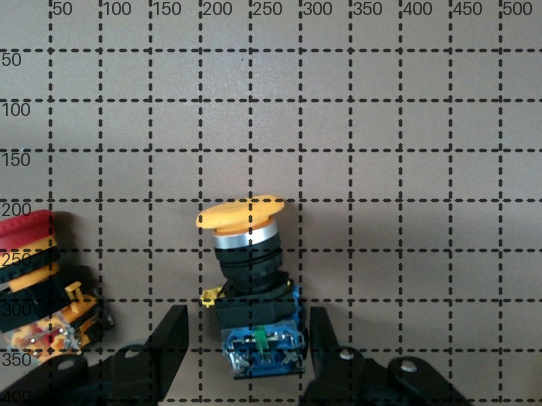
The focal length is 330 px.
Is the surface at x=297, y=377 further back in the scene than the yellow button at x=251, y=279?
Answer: yes
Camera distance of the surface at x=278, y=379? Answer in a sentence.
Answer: In this image, the depth of the surface at x=278, y=379 is roughly 17.3 cm.
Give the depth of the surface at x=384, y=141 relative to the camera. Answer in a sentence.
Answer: The surface at x=384, y=141 sits 15.1 cm from the camera.
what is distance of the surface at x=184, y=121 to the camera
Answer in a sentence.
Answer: The surface at x=184, y=121 has a depth from the camera of 16.3 cm.
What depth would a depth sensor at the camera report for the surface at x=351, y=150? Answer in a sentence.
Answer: The camera depth at the surface at x=351, y=150 is 15.4 cm.
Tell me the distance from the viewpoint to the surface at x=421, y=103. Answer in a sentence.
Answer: The surface at x=421, y=103 has a depth from the camera of 14.7 cm.
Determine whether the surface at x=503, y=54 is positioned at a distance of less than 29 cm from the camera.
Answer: yes
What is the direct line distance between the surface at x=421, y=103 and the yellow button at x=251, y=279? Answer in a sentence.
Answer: Going straight from the surface at x=421, y=103 to the yellow button at x=251, y=279 covers 10.9 cm.
